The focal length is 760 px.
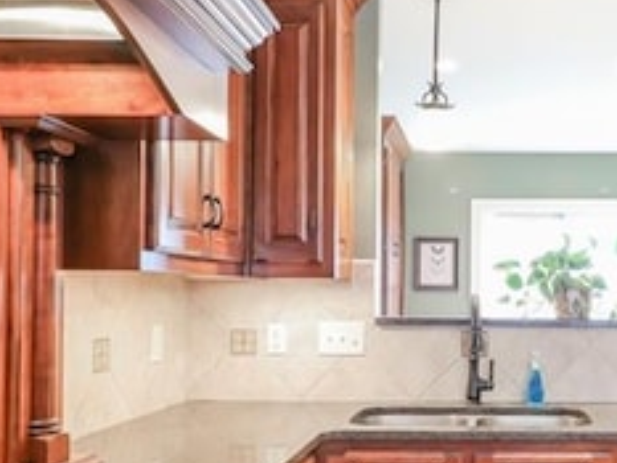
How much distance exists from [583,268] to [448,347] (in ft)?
2.11

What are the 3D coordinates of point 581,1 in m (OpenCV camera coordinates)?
(1.11, -0.93, 3.02)

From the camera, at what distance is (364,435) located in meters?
2.18

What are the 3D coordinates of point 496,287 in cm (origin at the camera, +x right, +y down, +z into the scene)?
(160, 47, 629)

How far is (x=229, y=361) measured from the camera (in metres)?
2.85

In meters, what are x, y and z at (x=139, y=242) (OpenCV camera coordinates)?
(-0.36, 0.03, 1.85)

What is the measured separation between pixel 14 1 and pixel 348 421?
4.77 ft

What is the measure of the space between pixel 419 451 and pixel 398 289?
158 inches

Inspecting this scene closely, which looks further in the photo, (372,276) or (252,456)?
(372,276)

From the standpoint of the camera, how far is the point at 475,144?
6.10 meters

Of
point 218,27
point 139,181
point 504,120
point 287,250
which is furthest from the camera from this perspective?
point 504,120

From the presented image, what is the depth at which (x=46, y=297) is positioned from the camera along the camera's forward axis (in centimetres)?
174

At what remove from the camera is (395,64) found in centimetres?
410

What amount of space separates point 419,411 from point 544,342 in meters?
0.53

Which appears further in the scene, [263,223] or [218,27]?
[263,223]

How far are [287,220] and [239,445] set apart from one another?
0.78m

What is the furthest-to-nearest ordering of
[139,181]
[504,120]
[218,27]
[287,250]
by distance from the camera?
[504,120] → [287,250] → [139,181] → [218,27]

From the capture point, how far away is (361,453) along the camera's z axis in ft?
7.11

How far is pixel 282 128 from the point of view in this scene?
2554 millimetres

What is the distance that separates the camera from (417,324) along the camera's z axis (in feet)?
9.05

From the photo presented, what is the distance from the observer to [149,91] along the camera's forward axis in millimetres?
1556

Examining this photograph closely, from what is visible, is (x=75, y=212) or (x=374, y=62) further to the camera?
(x=374, y=62)

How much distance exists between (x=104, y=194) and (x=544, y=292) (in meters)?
1.71
